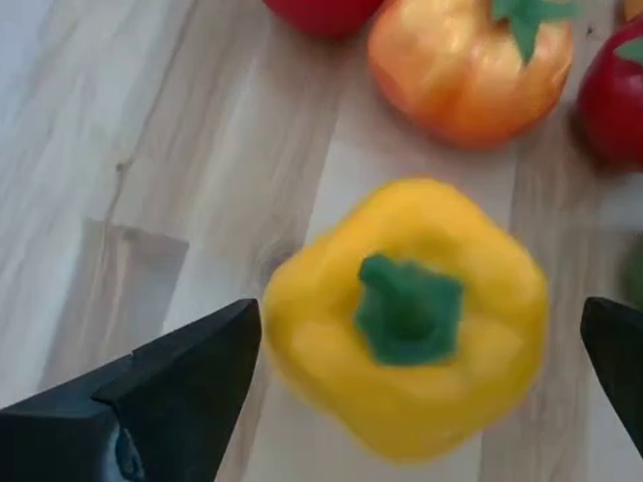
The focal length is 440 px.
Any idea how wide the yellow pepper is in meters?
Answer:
0.06 metres
